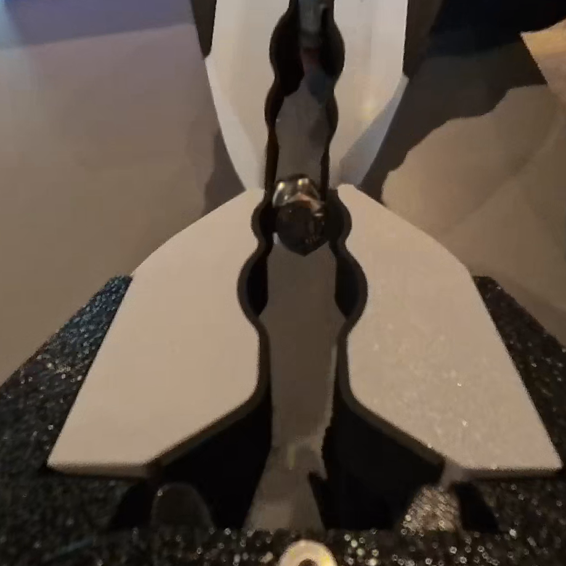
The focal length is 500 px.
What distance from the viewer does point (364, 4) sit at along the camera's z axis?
0.165 metres

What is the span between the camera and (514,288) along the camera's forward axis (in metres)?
0.208

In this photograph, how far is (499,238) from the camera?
8.71 inches

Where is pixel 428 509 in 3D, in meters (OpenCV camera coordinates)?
(0.017, 0.026, 0.061)

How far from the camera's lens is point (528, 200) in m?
0.231

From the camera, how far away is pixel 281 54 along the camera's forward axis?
0.177 m

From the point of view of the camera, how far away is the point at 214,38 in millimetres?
165

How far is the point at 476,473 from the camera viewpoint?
65 millimetres

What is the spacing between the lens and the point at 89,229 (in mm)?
239

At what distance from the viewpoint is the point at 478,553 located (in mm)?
54
